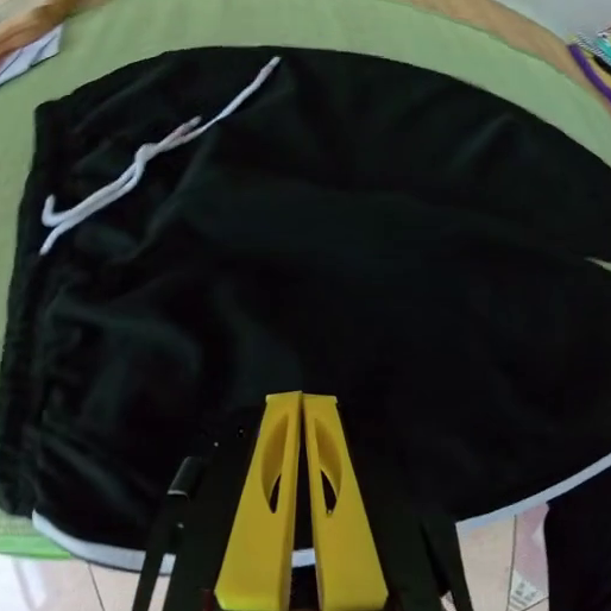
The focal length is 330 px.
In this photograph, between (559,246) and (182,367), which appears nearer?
(182,367)

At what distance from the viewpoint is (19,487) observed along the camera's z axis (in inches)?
7.04

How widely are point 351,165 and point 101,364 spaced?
0.291m

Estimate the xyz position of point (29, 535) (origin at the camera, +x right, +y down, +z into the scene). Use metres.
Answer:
(-0.239, 0.171, 0.175)

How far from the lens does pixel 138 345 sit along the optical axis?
0.229 meters

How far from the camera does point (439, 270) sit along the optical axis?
0.313 m

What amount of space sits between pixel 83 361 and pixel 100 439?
61 millimetres

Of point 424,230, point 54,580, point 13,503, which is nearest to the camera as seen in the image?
point 13,503

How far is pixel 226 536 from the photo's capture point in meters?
0.061

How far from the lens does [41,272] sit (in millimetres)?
237

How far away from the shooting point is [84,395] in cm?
21.6

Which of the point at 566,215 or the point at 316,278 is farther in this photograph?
the point at 566,215

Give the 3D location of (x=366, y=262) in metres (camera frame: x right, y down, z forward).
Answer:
(0.053, -0.039, 0.297)

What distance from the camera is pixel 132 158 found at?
0.282 meters

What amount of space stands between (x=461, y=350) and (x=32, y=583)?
1281 millimetres

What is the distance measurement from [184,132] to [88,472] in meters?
0.308

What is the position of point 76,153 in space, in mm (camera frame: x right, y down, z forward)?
(-215, -164, 276)

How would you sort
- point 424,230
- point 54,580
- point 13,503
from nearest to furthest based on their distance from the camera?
1. point 13,503
2. point 424,230
3. point 54,580

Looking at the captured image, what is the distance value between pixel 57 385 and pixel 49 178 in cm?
20.0

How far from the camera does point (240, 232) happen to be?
0.272 m

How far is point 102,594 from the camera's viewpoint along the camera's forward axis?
58.9 cm

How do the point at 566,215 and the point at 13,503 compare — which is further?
the point at 566,215

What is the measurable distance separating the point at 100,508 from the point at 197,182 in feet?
0.882
